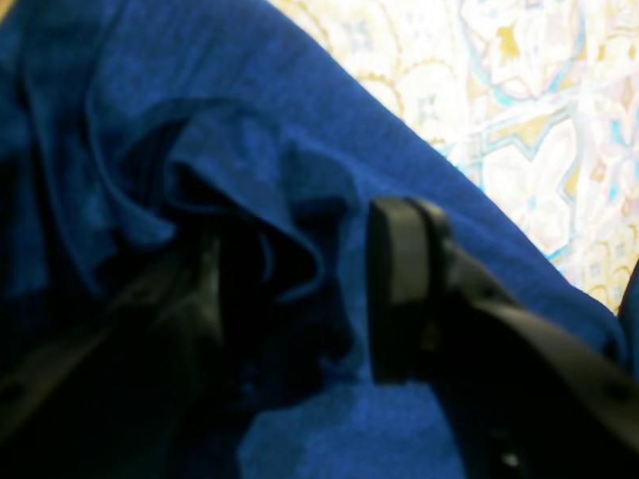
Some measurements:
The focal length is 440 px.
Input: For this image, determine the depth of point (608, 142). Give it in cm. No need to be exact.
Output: 23 centimeters
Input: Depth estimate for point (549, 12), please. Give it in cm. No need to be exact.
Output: 19 centimeters
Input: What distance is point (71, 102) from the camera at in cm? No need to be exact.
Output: 9 centimeters
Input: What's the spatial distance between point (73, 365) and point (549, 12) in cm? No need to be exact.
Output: 22 centimeters
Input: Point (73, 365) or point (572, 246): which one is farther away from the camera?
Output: point (572, 246)
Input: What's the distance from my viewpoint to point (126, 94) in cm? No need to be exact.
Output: 10 centimeters
